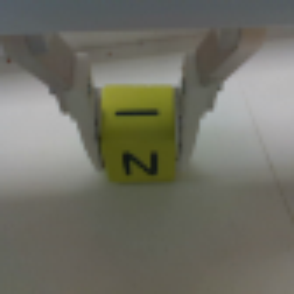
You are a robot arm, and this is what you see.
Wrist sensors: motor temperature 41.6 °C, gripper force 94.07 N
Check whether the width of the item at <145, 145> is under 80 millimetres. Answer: yes
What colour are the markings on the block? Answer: Black
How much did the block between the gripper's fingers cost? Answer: Can't tell from the photo
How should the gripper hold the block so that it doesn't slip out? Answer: Firmly, by two opposite sides
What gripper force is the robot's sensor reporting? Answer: 94.07 N
